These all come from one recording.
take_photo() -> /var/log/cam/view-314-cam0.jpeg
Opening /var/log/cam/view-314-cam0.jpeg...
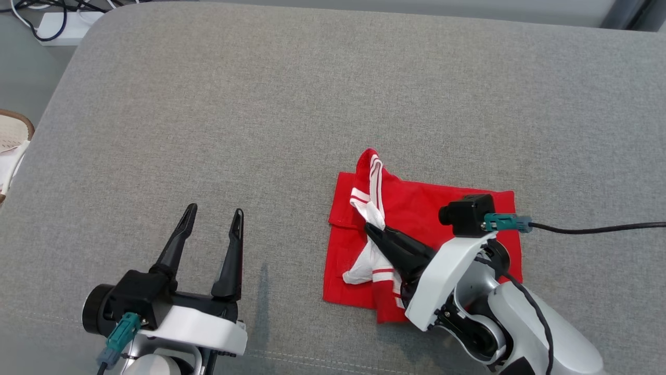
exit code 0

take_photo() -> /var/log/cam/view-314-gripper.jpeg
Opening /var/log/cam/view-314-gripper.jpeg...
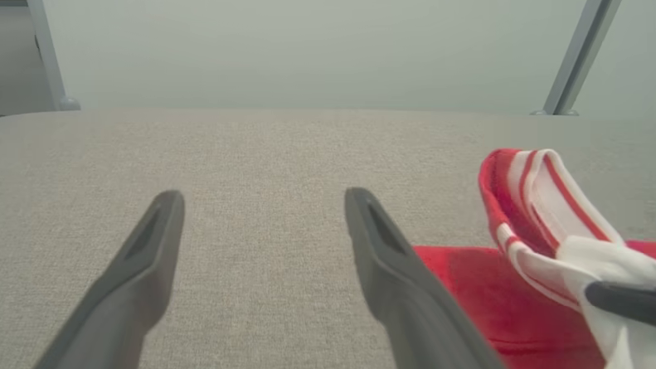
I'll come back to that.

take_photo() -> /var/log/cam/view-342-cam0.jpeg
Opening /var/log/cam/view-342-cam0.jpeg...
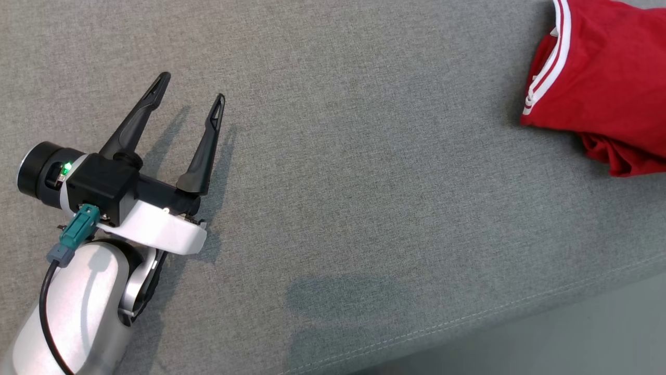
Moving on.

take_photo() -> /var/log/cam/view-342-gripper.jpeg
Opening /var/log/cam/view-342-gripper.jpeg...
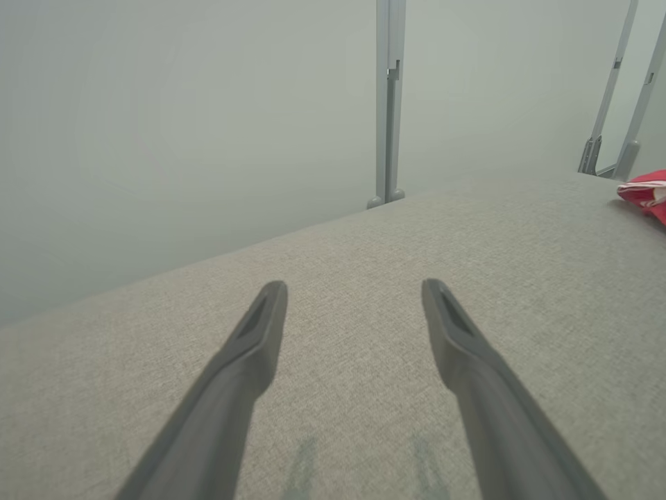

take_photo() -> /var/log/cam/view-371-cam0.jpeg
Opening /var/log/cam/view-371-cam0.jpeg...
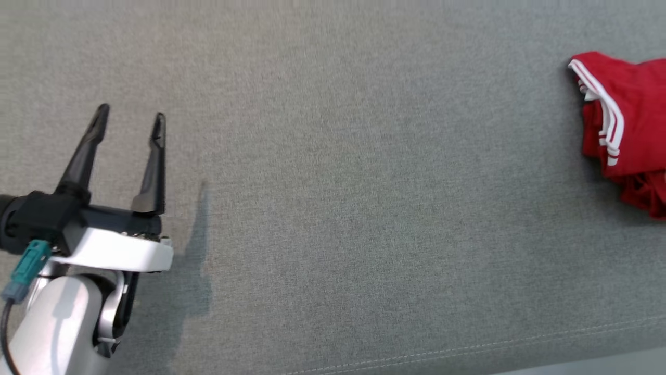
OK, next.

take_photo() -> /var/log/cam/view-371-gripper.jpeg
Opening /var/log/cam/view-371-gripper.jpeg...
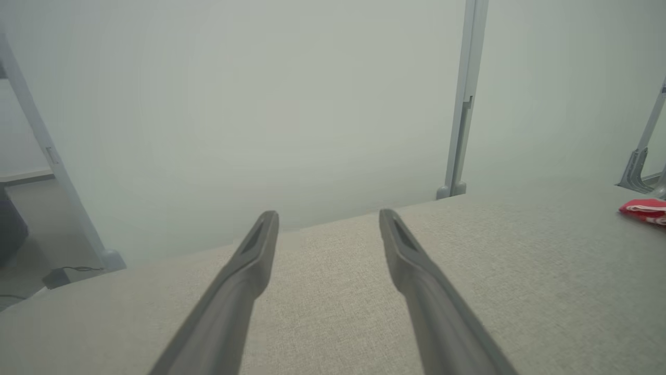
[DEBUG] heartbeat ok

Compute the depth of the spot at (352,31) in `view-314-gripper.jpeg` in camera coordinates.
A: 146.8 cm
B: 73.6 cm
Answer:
B: 73.6 cm
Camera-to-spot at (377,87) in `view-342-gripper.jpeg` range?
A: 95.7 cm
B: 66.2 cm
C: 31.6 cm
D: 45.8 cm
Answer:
B: 66.2 cm
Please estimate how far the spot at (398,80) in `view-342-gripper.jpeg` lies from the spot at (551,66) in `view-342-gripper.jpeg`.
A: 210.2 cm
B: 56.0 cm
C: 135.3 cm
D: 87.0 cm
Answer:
B: 56.0 cm
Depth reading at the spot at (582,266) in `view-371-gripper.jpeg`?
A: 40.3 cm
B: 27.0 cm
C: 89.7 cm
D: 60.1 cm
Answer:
B: 27.0 cm
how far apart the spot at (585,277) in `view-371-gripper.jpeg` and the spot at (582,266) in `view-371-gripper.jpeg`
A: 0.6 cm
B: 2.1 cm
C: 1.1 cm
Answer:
B: 2.1 cm
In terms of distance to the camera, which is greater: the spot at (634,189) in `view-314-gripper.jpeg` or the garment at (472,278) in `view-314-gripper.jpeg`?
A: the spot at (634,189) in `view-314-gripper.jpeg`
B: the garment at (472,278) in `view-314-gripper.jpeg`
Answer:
A: the spot at (634,189) in `view-314-gripper.jpeg`
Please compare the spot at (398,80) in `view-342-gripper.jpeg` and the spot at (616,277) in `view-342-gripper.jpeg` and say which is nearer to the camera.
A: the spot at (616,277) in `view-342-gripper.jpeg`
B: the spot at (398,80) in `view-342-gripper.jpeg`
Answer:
A: the spot at (616,277) in `view-342-gripper.jpeg`
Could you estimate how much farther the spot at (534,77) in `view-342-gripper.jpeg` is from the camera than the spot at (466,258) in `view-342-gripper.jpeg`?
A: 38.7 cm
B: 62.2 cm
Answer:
B: 62.2 cm
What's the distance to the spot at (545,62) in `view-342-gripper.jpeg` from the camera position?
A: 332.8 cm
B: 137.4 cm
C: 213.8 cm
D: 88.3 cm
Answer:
D: 88.3 cm
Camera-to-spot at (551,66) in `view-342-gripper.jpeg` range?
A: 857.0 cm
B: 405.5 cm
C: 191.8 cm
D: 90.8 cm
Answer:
D: 90.8 cm
